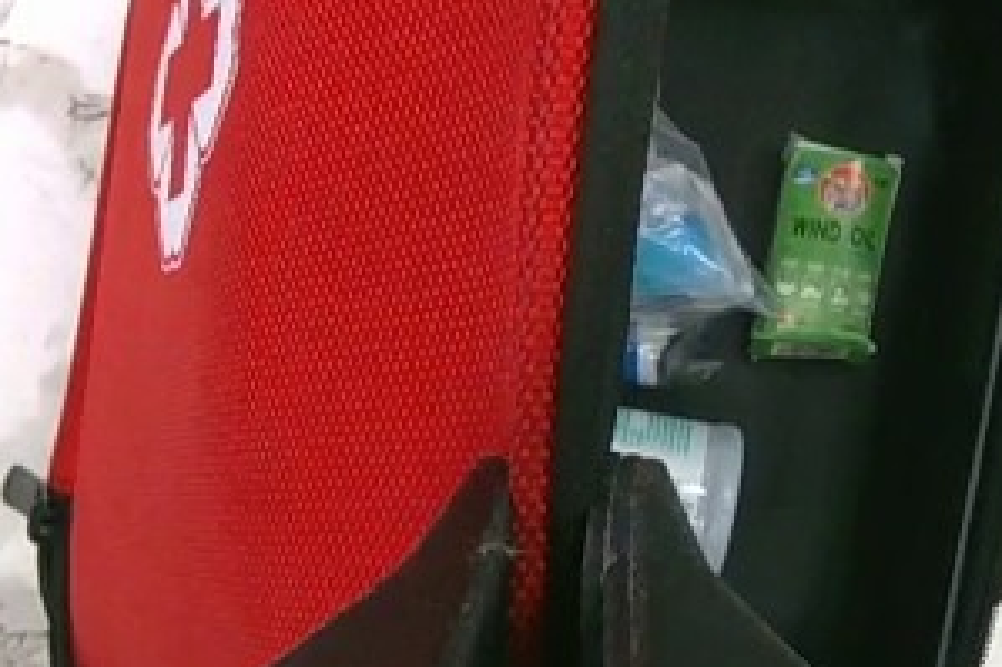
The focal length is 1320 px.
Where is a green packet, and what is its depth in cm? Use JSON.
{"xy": [836, 192], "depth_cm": 37.7}
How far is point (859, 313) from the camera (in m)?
0.372
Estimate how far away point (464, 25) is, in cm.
14.3
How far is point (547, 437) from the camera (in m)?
0.129
